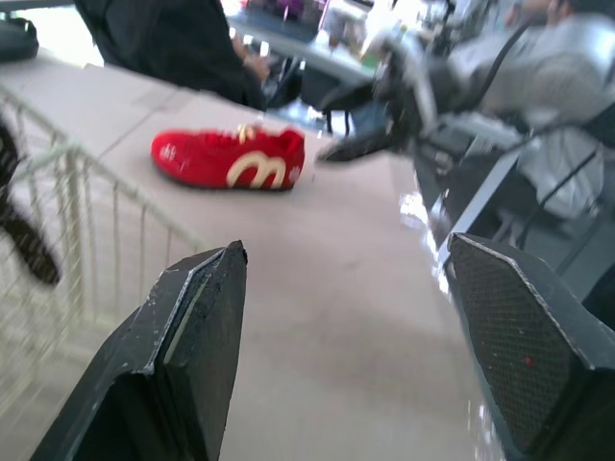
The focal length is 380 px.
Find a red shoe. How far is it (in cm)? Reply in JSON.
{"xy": [255, 158], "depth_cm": 39.5}
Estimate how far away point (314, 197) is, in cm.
45.7
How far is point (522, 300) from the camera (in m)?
0.069
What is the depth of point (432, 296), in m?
0.374
